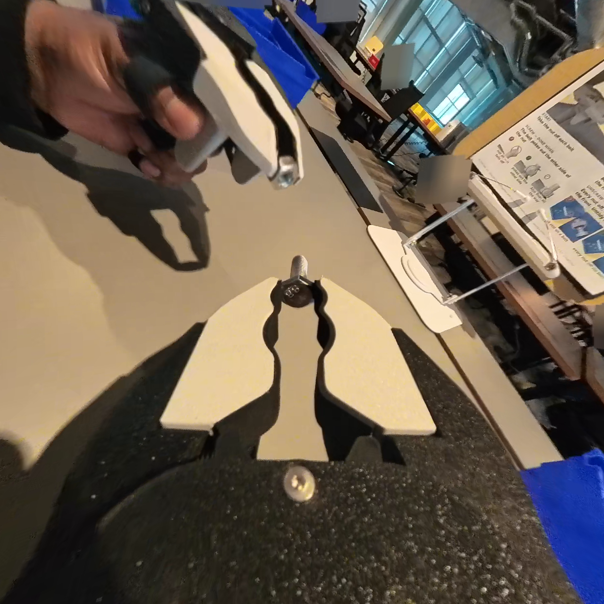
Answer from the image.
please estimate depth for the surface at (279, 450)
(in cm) From the viewpoint of this photo, the surface at (279, 450) is 19.0 centimeters away.
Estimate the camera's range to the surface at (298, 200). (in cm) The surface at (298, 200) sits 39.8 centimeters from the camera.
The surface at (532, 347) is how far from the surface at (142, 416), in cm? Measured point to point, the surface at (142, 416) and the surface at (532, 347) are 180.8 centimeters apart.
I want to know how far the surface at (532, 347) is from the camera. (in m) Looking through the camera, the surface at (532, 347) is about 1.388 meters away.
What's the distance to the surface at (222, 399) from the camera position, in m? Looking through the camera, the surface at (222, 399) is about 0.067 meters away.
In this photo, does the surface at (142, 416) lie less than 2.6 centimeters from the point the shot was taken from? no
